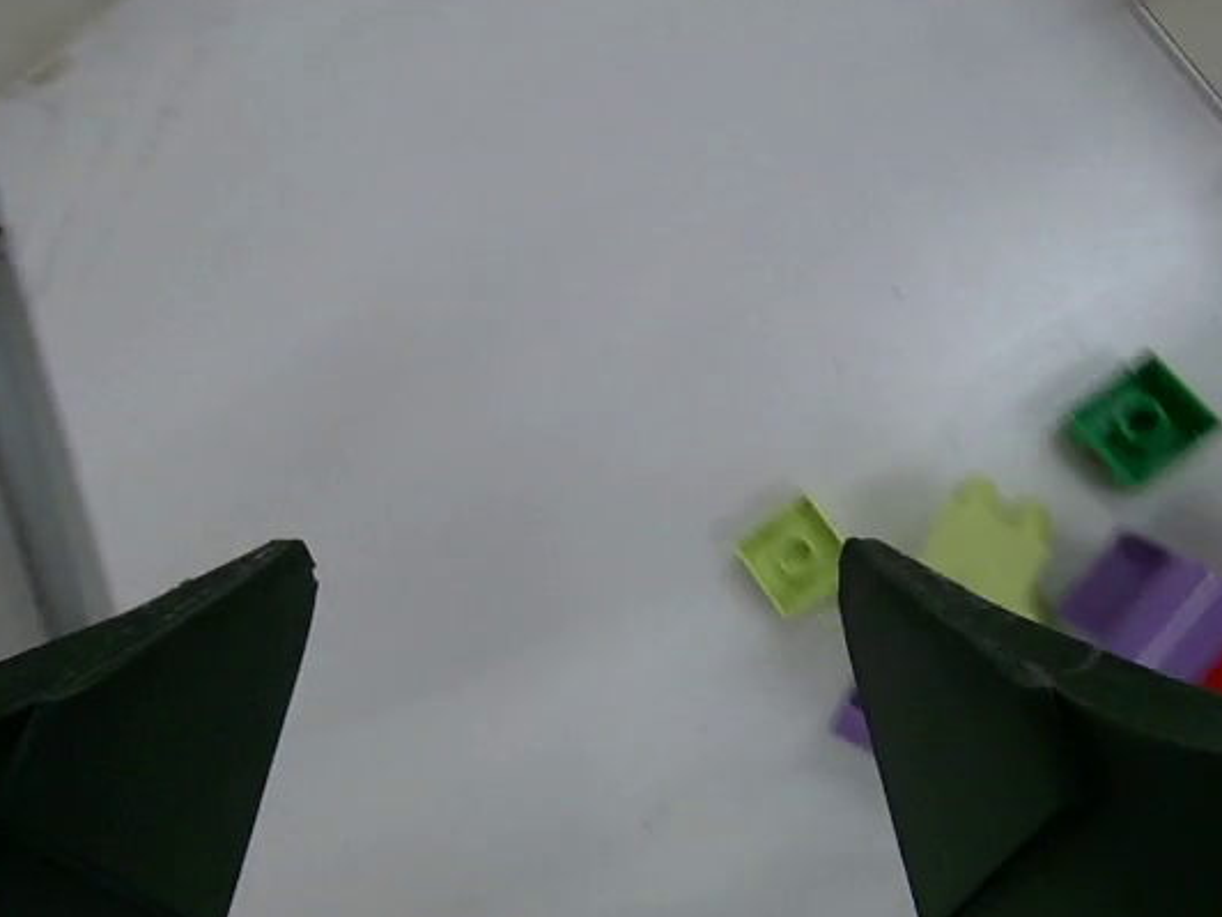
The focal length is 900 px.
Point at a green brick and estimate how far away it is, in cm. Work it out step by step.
Position in the image: (1145, 419)
Endpoints: (1103, 462), (1181, 384)
Span in the image = sqrt((1181 - 1103)^2 + (462 - 384)^2) = 110 px
Actual span: about 3.4 cm
Depth = focal length * actual span / span in the image = 900 * 3.4 / 110 = 27.8 cm
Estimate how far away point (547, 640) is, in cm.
34.4
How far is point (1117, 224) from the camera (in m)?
0.30
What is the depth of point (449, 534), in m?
0.36
